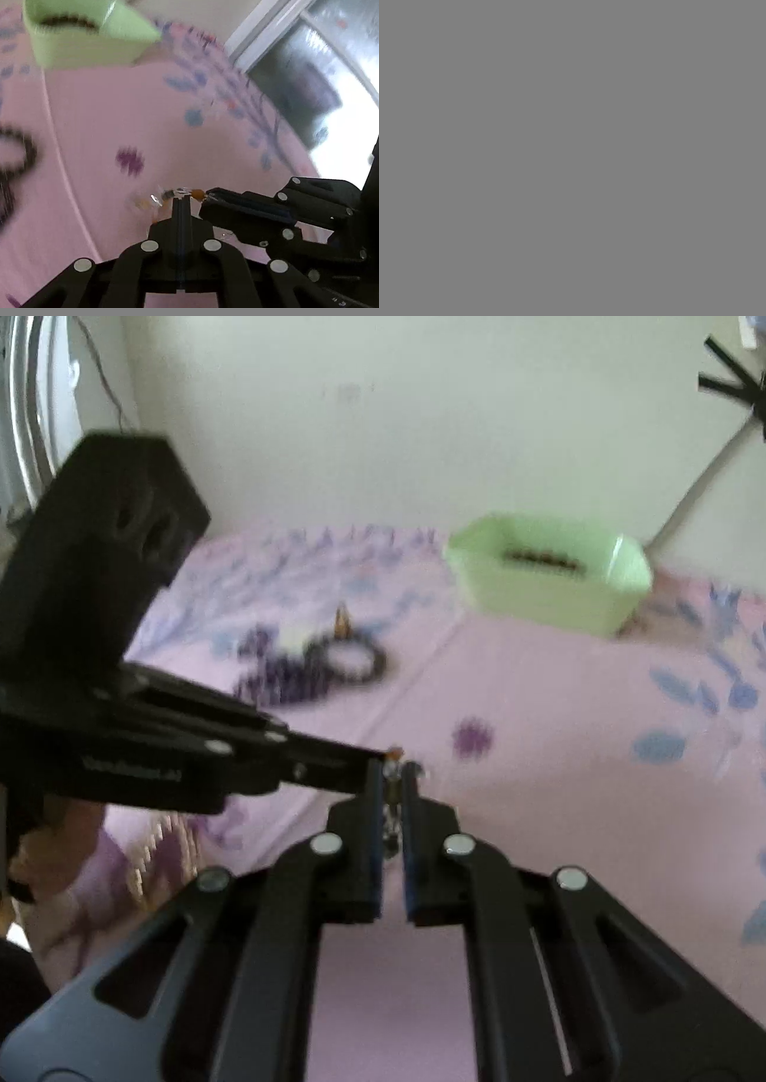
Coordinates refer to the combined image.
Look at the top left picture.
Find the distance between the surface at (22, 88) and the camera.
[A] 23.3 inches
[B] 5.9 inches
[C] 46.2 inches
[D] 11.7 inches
B

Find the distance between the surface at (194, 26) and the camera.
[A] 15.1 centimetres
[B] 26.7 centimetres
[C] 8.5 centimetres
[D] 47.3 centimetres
D

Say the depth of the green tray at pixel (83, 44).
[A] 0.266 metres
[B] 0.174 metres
B

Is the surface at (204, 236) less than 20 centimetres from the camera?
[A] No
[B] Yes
B

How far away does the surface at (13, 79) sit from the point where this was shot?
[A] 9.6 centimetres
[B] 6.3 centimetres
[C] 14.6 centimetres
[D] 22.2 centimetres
C

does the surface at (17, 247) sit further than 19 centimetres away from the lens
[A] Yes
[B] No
B

